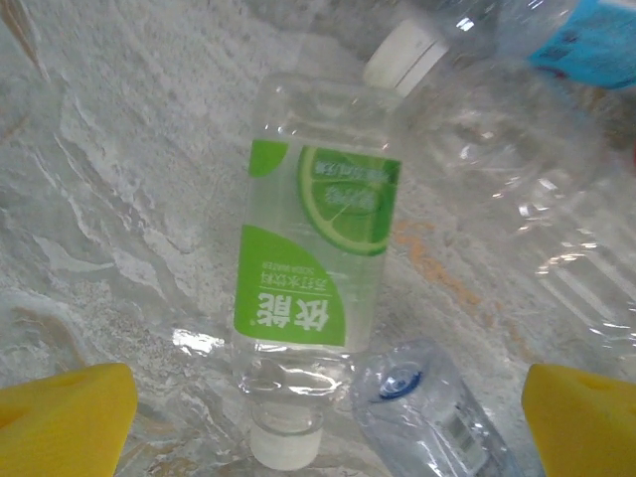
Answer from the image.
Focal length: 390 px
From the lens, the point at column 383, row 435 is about 17.1 cm away.
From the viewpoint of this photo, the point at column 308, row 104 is 13.5 cm away.
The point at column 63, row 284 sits 18.9 cm from the camera.
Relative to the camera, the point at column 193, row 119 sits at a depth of 18.1 cm.
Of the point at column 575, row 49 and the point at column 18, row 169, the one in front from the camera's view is the point at column 575, row 49.
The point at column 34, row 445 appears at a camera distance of 6.3 cm.
